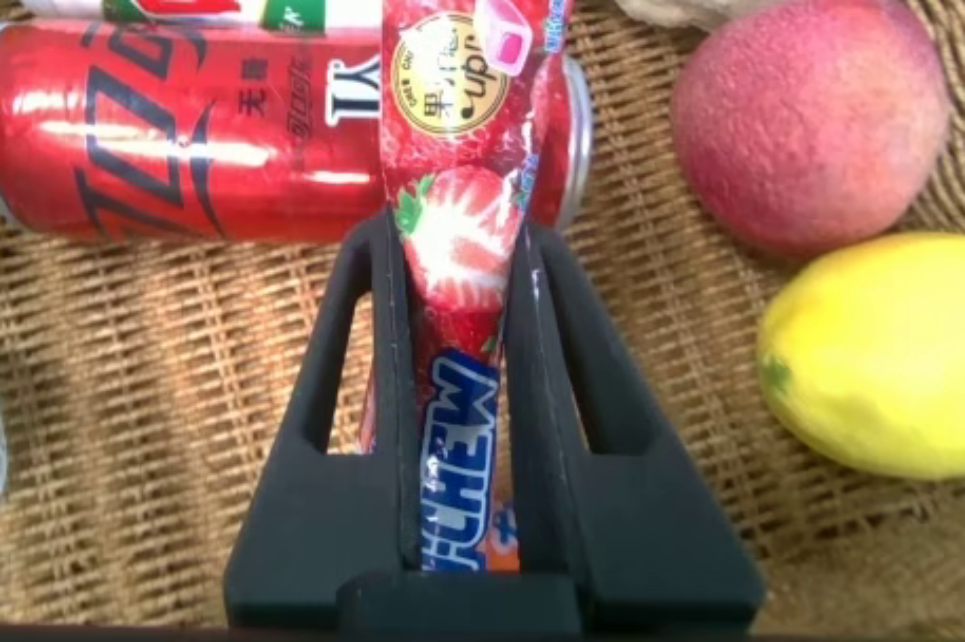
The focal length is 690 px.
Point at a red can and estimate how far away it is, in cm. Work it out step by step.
Position in the image: (172, 131)
Endpoints: (174, 237), (178, 26)
Apparent size = √((178 - 174)² + (237 - 26)²) = 211 px
True size ≈ 5.3 cm
Depth = focal length × true size / apparent size = 690 × 5.3 / 211 = 17.3 cm
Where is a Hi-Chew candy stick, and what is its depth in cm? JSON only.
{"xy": [476, 9], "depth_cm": 10.6}
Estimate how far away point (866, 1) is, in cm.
17.3
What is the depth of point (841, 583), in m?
0.18
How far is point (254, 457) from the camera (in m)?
0.21
